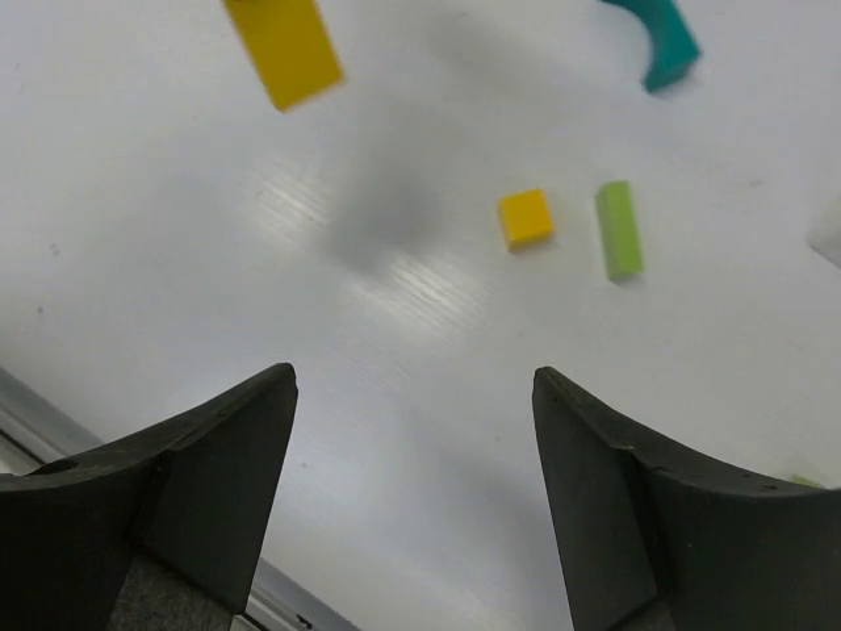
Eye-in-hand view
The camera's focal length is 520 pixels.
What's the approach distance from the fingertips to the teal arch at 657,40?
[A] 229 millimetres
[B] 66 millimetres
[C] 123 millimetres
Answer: [A]
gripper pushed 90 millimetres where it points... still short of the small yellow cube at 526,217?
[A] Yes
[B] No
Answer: [A]
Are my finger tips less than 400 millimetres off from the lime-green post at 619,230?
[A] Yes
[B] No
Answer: [A]
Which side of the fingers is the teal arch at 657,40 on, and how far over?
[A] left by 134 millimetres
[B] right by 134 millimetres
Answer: [B]
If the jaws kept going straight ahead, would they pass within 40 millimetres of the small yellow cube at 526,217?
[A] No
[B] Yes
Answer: [A]
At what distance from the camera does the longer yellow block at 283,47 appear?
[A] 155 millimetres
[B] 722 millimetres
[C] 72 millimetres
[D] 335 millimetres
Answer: [A]
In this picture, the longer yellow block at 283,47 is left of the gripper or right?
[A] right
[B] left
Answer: [B]
